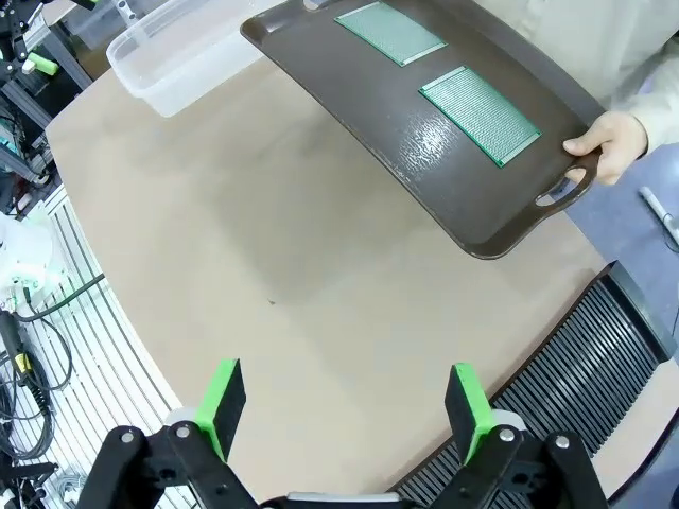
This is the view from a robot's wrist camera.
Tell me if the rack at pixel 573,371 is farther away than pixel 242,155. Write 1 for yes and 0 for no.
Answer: 0
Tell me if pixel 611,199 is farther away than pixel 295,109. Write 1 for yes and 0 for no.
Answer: 1
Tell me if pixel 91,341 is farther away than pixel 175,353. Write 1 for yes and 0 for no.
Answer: 1
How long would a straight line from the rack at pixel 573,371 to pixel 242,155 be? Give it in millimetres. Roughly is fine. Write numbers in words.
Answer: Five hundred sixty-five millimetres
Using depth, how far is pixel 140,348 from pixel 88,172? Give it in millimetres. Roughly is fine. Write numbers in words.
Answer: Three hundred thirty-one millimetres
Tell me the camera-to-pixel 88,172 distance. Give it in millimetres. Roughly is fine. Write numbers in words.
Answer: Five hundred fifty-five millimetres
